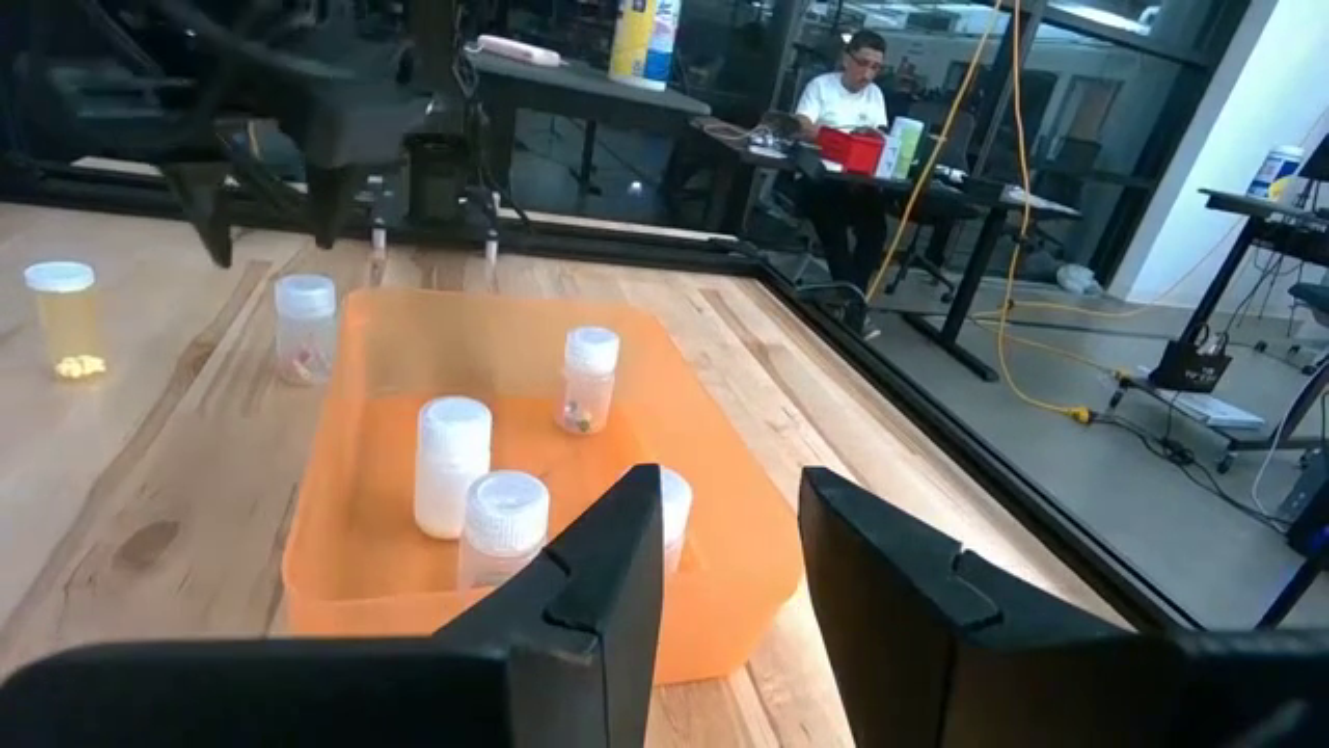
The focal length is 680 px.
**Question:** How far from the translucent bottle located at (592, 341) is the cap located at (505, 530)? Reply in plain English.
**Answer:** I get 6.9 inches.

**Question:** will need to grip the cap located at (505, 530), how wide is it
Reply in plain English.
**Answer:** Looks like 1.2 inches.

